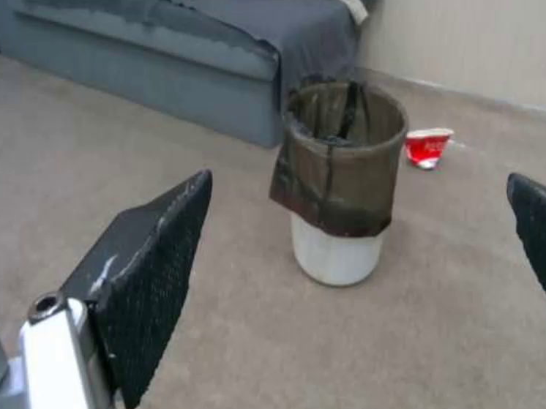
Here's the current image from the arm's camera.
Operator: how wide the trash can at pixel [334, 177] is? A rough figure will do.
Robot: about 22 centimeters
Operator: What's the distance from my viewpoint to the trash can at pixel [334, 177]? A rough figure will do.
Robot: about 60 centimeters
